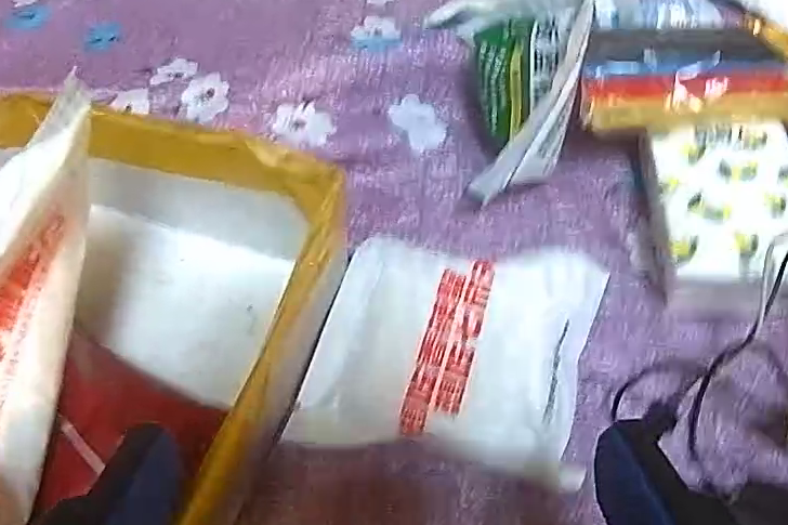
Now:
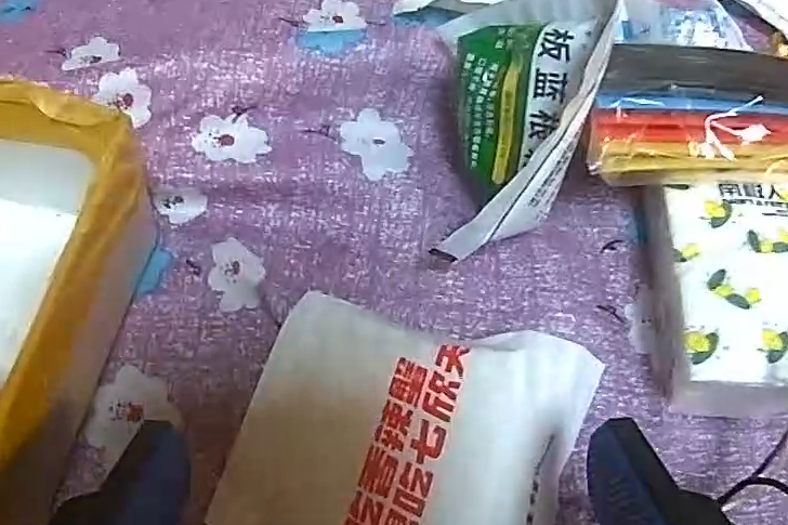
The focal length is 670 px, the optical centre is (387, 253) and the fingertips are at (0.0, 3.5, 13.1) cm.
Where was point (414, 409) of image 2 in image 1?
[456, 306]
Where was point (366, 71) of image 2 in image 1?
[406, 64]
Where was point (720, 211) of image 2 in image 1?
[696, 150]
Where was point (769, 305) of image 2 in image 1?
[739, 217]
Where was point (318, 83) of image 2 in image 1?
[369, 75]
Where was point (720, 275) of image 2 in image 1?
[697, 198]
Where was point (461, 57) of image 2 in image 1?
[477, 47]
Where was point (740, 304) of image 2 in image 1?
[715, 218]
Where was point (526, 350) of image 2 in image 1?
[543, 262]
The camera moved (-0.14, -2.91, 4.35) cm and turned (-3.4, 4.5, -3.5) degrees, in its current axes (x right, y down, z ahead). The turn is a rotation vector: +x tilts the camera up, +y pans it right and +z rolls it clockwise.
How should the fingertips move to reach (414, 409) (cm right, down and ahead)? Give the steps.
Match in image 1: (456, 306)
Lens distortion: small
Corrected for the turn = (456, 306) rotated by (3.4, -4.5, 3.5) degrees = (401, 268)
Disparity in y = 268 - 409 = -141 px
Pixels from centre = 268 - 253 = 15 px
Depth = (focal length * move down - pixels from centre * move ahead) / disparity = (670 * (-2.91) - 15 * 4.35) / (-141) = (-1949.7 - 65.25) / (-141) = -2014.95 / (-141) = 14.3 cm
Right of the camera = (x - centre x) * depth / focal length = (414 - 387) * 14.3 / 670 = 0.6 cm
Down from the camera = (y - centre y) * depth / focal length = (409 - 253) * 14.3 / 670 = 3.3 cm
Offset = (right, down, depth) - fingertips = (0.6, 3.3, 14.3) - (0.0, 3.5, 13.1) = (0.6, -0.2, 1.2) cm
Between the fingers? maybe
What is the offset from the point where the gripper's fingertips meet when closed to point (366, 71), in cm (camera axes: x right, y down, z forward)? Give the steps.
Match in image 1: (406, 64)
Lens distortion: small
Corrected for the turn = (406, 64) rotated by (3.4, -4.5, 3.5) degrees = (366, 20)
Disparity in y = 20 - 71 = -51 px
Pixels from centre = 20 - 253 = -233 px
Depth = (focal length * move down - pixels from centre * move ahead) / disparity = (670 * (-2.91) - (-233) * 4.35) / (-51) = (-1949.7 - (-1013.55)) / (-51) = -936.15 / (-51) = 18.4 cm
Right of the camera = (x - centre x) * depth / focal length = (366 - 387) * 18.4 / 670 = -0.6 cm
Down from the camera = (y - centre y) * depth / focal length = (71 - 253) * 18.4 / 670 = -5.0 cm
Offset = (right, down, depth) - fingertips = (-0.6, -5.0, 18.4) - (0.0, 3.5, 13.1) = (-0.6, -8.5, 5.3) cm
Between the fingers? no
